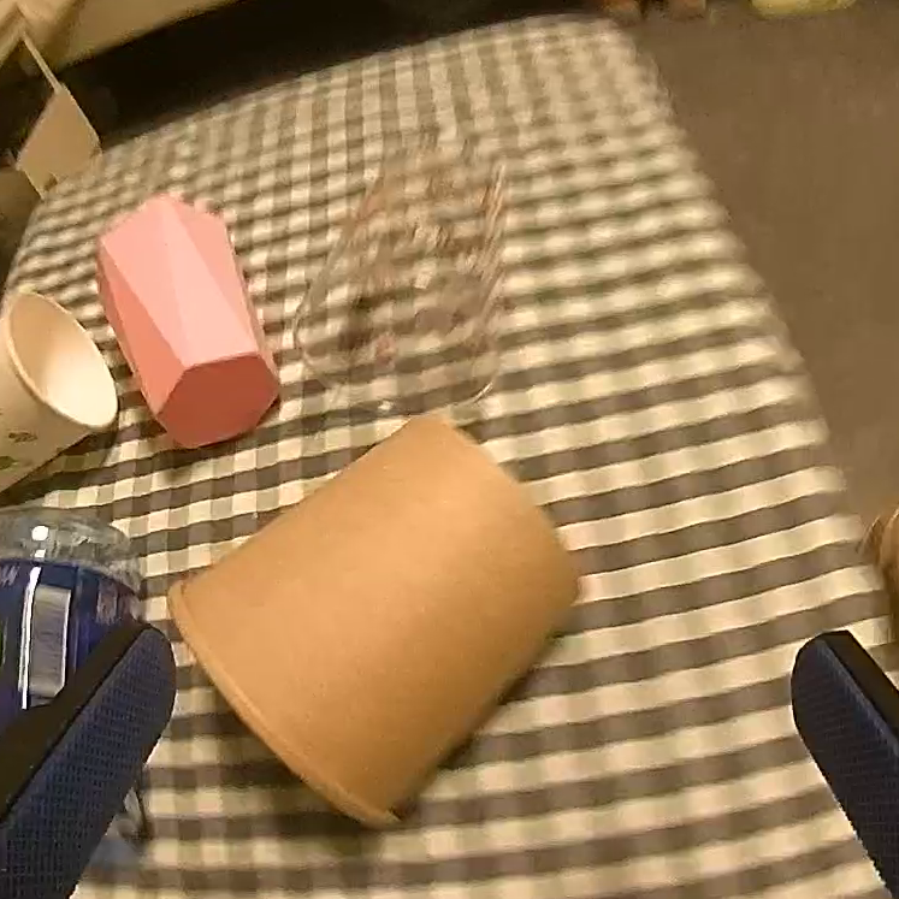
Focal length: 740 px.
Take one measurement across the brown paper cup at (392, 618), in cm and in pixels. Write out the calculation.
Physical size: about 7.7 cm
Edge pixels: (303, 500), (475, 727)
Size in the image = sqrt((475 - 303)^2 + (727 - 500)^2) = 285 px
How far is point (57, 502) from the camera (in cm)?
29.5
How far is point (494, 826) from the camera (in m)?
0.204
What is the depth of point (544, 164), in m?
0.344
